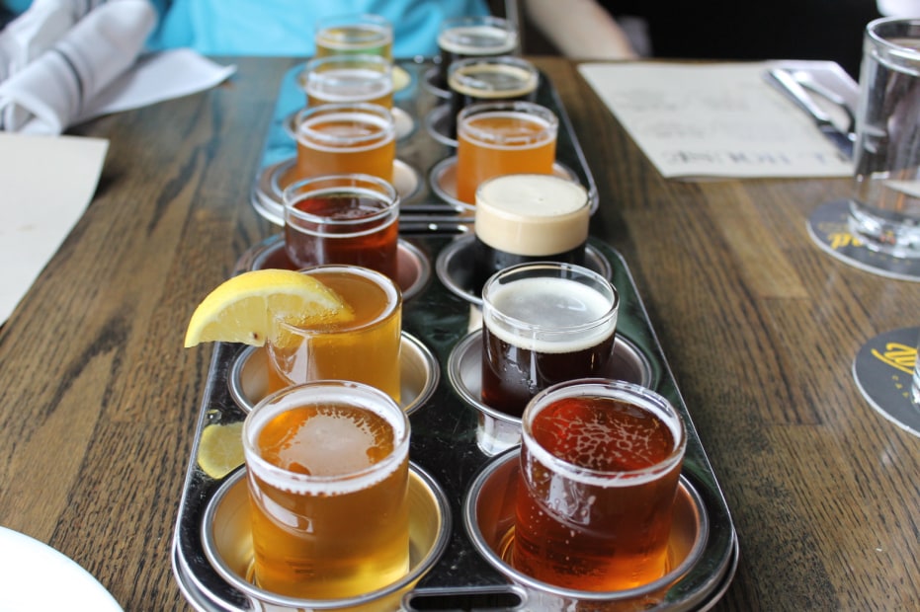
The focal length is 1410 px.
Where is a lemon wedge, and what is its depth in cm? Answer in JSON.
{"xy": [260, 305], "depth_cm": 59.0}
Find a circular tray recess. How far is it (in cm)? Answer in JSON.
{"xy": [405, 256], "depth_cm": 72.9}
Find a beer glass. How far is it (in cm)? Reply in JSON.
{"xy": [327, 490], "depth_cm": 51.7}
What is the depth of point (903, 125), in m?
0.74
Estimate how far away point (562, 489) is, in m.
0.53
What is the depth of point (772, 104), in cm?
95.8
